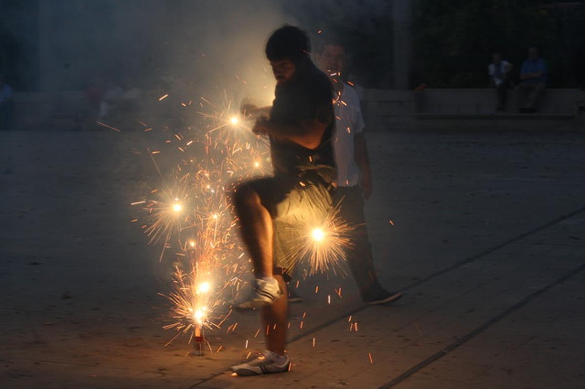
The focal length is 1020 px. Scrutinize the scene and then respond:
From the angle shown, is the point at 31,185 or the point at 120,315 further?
the point at 31,185

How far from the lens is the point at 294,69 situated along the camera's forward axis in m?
4.98

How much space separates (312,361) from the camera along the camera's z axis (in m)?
5.33

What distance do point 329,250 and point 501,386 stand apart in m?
2.74

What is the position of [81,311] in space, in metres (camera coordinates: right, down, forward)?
(-1.34, 0.74, 6.46)

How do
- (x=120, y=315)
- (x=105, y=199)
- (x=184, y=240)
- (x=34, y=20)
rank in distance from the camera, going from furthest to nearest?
(x=105, y=199) → (x=184, y=240) → (x=120, y=315) → (x=34, y=20)

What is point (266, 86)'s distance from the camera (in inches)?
295

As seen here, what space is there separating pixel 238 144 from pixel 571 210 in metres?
4.73

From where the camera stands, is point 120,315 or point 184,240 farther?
point 184,240

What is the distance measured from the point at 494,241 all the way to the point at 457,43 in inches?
501

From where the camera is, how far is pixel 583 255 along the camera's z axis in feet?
27.4

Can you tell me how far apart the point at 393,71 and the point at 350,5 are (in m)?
18.7

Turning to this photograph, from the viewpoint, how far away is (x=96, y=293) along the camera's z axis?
6.98 metres

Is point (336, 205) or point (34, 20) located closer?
point (34, 20)

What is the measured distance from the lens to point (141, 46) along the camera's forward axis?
4.66 meters

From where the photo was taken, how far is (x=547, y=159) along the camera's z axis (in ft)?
55.5

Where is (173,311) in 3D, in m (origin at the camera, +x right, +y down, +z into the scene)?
(-0.76, 0.75, 6.49)

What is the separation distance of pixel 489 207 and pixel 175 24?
7.27m

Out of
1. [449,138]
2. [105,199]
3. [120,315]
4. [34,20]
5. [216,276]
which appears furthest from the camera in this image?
[449,138]

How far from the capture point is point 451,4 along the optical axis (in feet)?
56.0

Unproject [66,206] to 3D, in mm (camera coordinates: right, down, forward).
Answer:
(-2599, 135, 11688)

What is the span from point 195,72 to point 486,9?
13.9m

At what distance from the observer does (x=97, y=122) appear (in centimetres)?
2478
